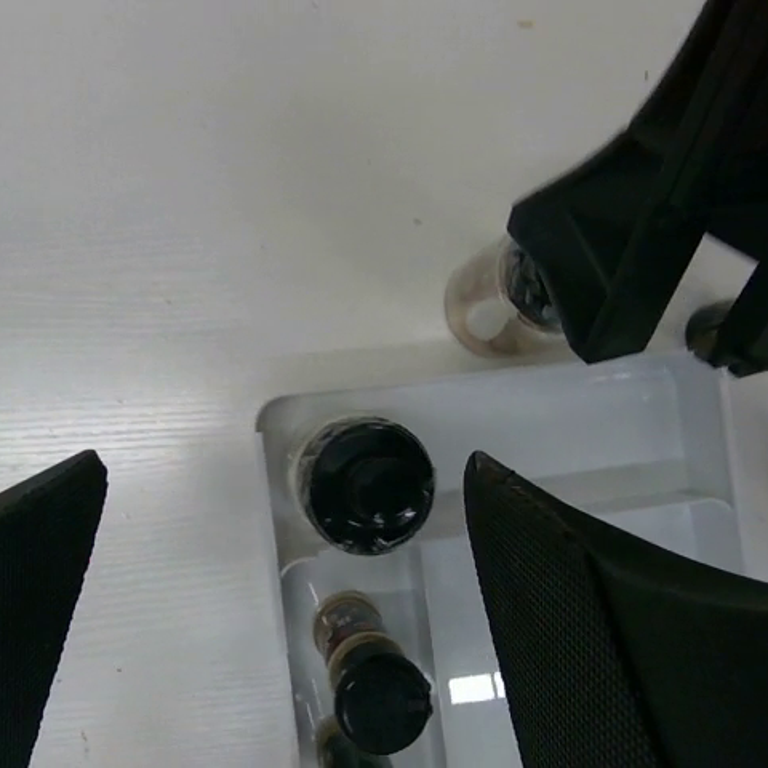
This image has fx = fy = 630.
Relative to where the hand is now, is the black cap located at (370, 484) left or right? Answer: Right, as far as I can tell.
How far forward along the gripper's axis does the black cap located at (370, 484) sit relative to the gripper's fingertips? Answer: Close to 3.6 cm.
